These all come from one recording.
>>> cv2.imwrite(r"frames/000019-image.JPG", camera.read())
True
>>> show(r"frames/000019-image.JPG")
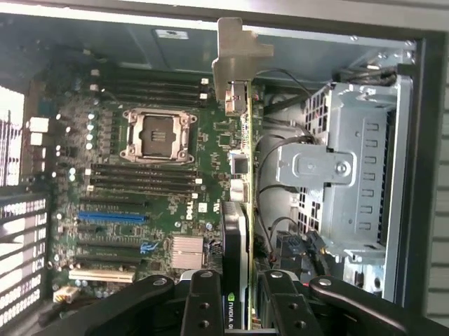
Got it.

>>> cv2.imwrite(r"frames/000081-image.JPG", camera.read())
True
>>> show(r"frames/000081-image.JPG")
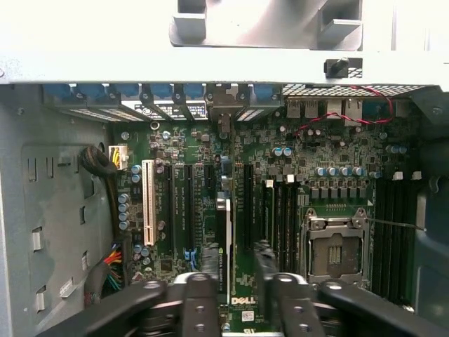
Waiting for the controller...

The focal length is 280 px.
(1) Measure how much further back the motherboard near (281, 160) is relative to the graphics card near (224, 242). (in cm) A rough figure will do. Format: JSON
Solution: {"value_cm": 7}
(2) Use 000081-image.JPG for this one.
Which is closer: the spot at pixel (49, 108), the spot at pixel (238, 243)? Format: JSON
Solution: {"value": "spot at pixel (49, 108)"}
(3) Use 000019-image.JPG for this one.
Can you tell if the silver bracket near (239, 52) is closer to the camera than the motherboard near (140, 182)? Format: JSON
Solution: {"value": true}
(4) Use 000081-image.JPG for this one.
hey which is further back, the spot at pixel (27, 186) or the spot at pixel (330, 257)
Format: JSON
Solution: {"value": "spot at pixel (330, 257)"}
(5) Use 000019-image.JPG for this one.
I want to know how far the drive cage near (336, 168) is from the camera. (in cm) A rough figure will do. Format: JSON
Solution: {"value_cm": 31}
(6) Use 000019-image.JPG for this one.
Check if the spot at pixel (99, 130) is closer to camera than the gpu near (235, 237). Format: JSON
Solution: {"value": false}
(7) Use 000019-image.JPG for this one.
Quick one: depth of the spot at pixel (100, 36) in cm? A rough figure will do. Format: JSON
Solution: {"value_cm": 30}
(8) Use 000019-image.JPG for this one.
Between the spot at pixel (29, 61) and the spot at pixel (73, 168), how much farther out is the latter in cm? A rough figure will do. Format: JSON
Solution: {"value_cm": 6}
